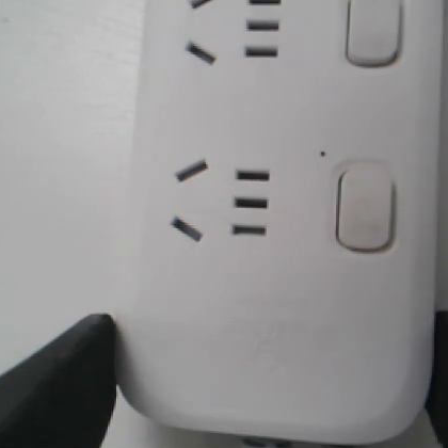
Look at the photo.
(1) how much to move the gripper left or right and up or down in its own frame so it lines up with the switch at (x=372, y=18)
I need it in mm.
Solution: right by 22 mm and up by 75 mm
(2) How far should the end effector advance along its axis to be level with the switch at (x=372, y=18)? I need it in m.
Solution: 0.029 m
